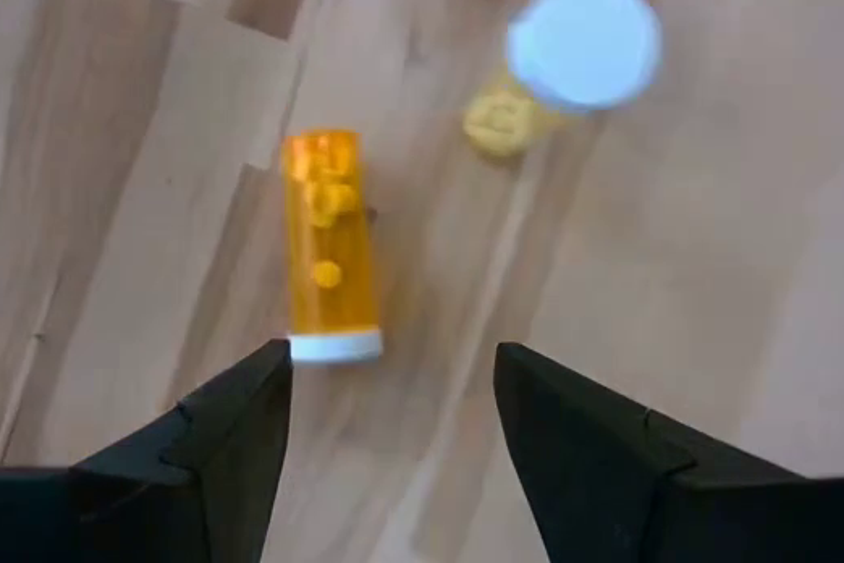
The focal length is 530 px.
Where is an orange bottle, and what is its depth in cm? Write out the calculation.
Pixel: (325, 246)
Opposite edges: (324, 129), (336, 362)
Apparent size = √((336 - 324)² + (362 - 129)²) = 233 px
Actual size ≈ 6.2 cm
Distance = focal length · actual size / apparent size = 530 · 6.2 / 233 = 14.1 cm
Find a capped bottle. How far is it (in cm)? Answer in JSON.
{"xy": [582, 41], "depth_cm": 9.9}
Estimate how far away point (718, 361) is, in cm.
16.4
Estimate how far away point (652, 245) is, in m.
0.16
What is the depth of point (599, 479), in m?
0.07
